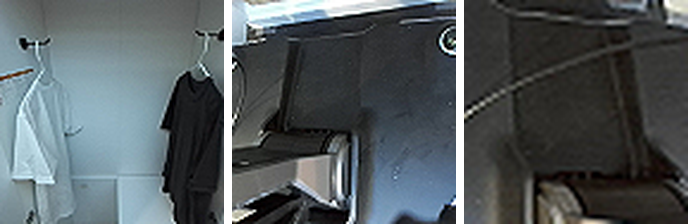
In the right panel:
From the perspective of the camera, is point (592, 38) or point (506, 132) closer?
point (506, 132)

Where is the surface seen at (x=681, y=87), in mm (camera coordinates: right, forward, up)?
(150, 591, 36)

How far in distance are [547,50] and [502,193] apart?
0.754 ft

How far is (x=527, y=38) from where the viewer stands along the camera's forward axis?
52.9 cm

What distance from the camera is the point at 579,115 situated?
52.4 centimetres

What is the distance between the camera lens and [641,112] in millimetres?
541

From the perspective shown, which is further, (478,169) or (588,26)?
(588,26)

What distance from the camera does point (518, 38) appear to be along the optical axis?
0.522m

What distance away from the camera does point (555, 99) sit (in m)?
0.513

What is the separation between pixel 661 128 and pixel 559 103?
146mm

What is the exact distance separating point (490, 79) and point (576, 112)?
0.139 m

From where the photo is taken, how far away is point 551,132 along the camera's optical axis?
491 mm

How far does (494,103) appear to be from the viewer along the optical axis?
431mm

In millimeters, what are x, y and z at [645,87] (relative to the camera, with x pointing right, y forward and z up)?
(94, 556, 34)

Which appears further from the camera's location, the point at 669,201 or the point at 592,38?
the point at 592,38

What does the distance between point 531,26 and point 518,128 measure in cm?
16.5

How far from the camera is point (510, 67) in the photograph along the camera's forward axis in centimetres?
45.6

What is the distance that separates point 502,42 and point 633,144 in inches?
9.04

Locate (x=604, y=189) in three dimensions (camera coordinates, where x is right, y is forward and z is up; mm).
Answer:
(28, 394, -80)

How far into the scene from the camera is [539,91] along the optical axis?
1.656 ft
